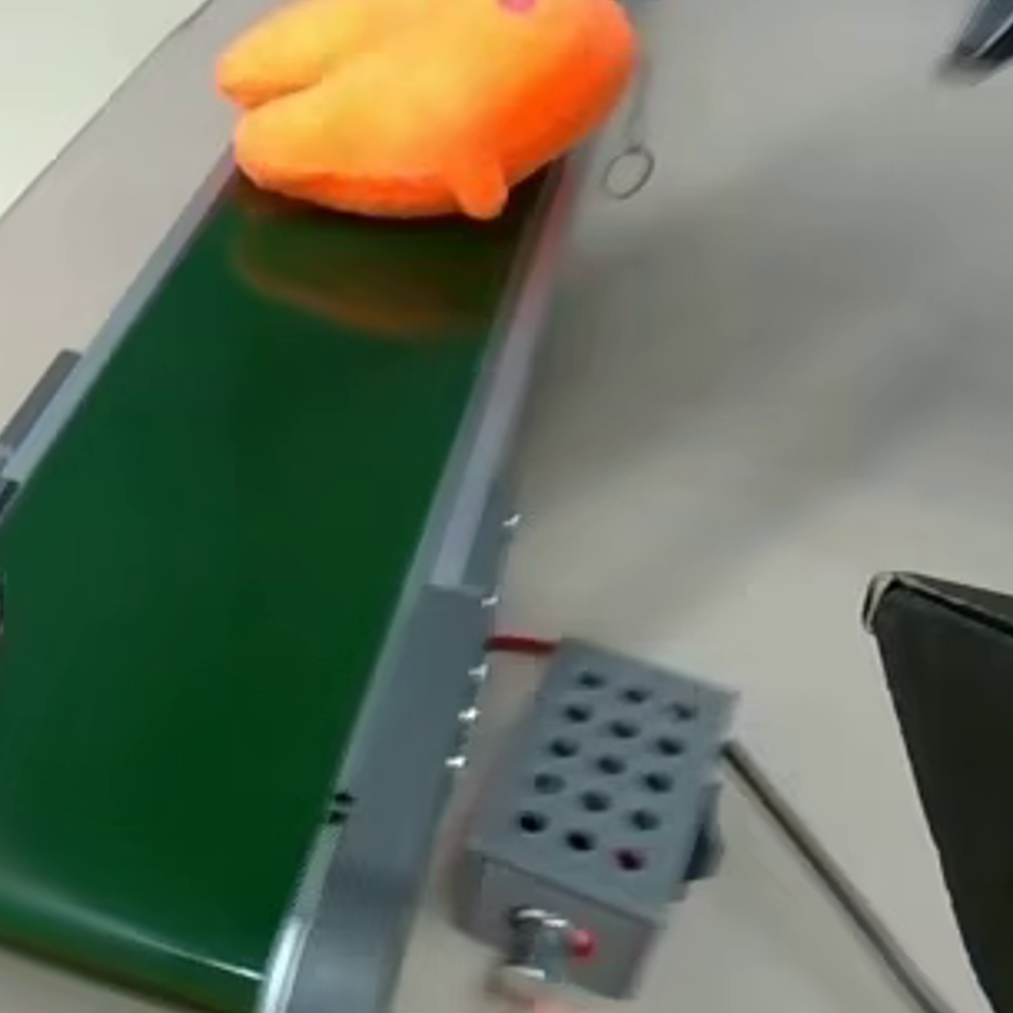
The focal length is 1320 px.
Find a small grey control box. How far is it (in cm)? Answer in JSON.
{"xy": [596, 825], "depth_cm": 23.7}
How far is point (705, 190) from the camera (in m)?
0.44
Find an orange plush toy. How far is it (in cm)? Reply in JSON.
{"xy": [430, 78], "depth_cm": 29.0}
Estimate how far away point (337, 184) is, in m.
0.30
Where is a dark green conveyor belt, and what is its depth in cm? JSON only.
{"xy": [220, 636], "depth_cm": 22.2}
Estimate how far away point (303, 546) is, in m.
0.24
